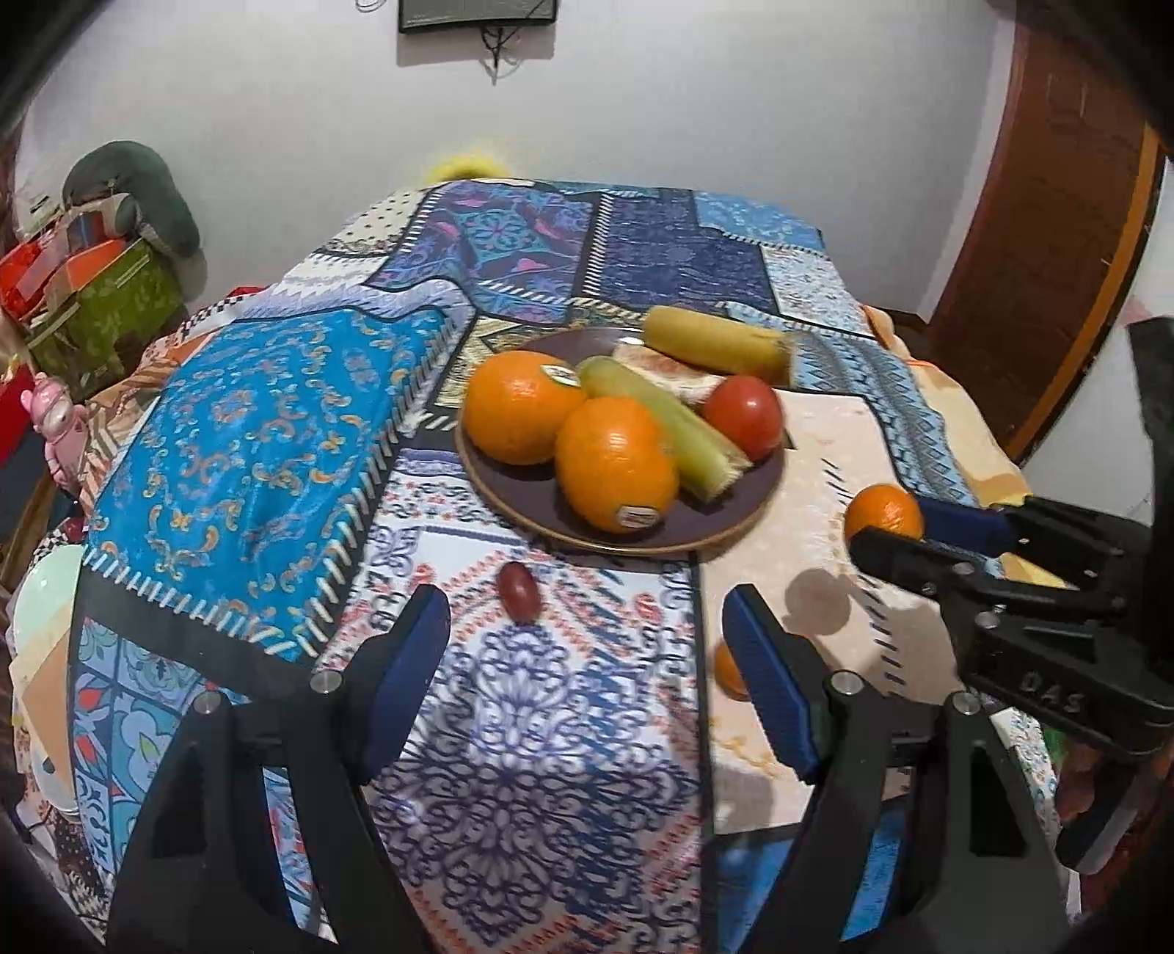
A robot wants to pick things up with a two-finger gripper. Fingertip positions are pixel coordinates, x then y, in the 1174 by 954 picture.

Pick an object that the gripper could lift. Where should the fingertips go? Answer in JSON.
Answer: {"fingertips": [[464, 578], [578, 607]]}

